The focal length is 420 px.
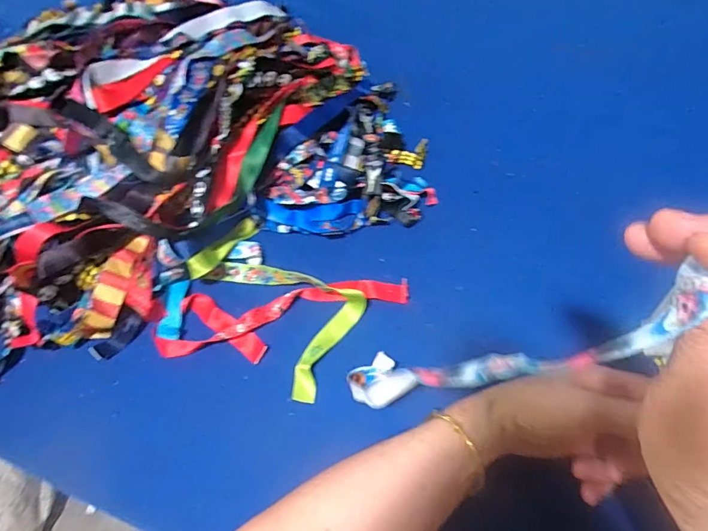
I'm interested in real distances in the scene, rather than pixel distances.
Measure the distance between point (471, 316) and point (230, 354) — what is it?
9.47 inches

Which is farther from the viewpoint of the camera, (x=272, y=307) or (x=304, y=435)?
(x=272, y=307)

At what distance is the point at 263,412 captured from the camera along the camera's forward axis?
381 millimetres

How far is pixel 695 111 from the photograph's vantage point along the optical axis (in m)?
0.653

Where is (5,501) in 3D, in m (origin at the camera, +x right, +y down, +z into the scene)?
(-0.714, 0.482, 0.866)

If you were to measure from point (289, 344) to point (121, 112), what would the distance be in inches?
11.57

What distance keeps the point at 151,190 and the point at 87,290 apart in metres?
0.110

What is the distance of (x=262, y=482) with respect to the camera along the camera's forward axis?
36.3cm

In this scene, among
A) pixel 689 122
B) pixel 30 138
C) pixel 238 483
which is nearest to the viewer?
pixel 238 483

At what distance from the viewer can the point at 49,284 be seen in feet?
1.244

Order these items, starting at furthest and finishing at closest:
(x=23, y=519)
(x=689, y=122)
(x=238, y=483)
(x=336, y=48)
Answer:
(x=23, y=519)
(x=689, y=122)
(x=336, y=48)
(x=238, y=483)

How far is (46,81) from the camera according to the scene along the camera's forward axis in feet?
1.386

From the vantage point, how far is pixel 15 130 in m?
0.395

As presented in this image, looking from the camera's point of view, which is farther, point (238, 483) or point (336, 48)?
point (336, 48)

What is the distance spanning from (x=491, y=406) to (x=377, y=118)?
14.11 inches

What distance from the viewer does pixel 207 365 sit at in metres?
0.399

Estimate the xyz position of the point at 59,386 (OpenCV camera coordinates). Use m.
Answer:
(-0.273, 0.112, 0.392)

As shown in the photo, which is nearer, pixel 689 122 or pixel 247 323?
pixel 247 323

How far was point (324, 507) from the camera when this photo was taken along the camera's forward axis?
0.966 feet

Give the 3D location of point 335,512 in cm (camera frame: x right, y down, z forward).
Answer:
(-1.3, 17.0, 29.2)

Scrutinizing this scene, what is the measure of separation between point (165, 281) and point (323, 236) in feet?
0.549

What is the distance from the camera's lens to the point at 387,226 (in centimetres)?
47.2

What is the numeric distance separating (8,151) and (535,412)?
508 millimetres
